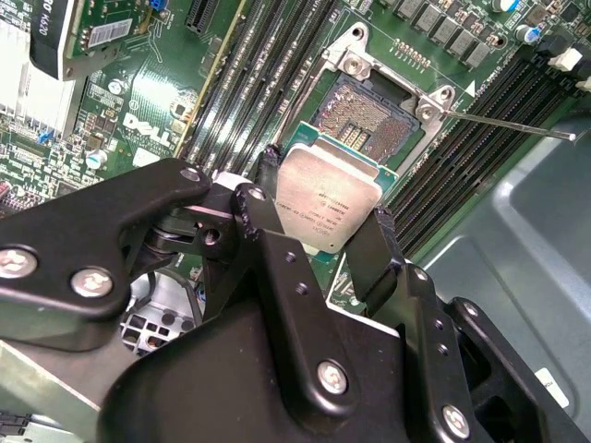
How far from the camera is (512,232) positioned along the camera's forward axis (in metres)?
0.20

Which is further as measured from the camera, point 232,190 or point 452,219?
point 452,219

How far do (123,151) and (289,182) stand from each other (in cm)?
11.9

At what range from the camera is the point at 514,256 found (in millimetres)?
188

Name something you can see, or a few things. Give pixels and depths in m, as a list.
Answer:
- thin locking lever [503, 123]: 0.151 m
- cpu [330, 206]: 0.147 m

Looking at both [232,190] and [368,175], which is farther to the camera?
[368,175]

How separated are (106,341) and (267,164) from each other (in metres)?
0.09

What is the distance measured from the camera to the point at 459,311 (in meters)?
0.11

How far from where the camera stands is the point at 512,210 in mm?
203

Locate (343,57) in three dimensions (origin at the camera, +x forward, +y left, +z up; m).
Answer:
(0.175, -0.024, 0.078)

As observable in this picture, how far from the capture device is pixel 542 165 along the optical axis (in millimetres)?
201

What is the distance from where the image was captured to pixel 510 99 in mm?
188

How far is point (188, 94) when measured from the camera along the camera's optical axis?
0.19 metres

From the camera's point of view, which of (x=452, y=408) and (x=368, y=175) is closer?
(x=452, y=408)

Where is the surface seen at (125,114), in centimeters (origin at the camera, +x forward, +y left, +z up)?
(19.6, 9.1, 5.7)

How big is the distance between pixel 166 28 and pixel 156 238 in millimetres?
123

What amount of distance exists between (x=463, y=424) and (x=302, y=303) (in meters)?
0.04

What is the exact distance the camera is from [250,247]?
9.2 cm
